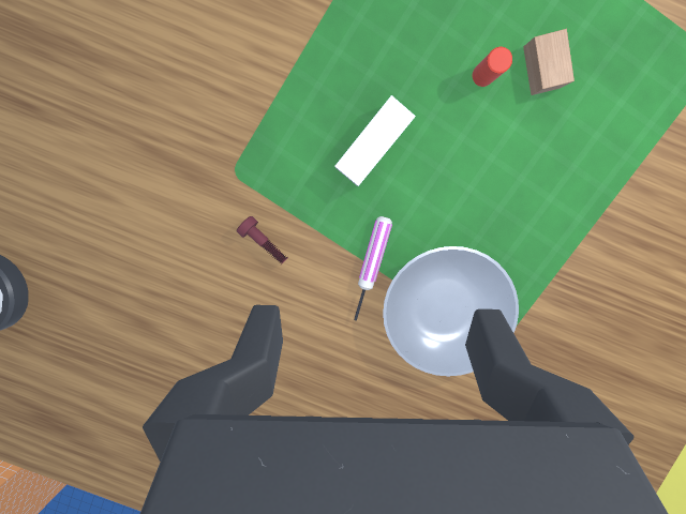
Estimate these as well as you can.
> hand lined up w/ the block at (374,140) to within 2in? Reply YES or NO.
YES
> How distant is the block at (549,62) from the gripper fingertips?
approximately 13.8in
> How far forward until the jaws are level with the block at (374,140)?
approximately 10.4in
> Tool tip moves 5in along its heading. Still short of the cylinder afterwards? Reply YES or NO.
YES
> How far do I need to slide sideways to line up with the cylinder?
right: 4.5in
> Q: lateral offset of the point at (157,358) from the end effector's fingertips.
left: 8.8in
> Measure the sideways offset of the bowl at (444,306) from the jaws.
right: 3.7in
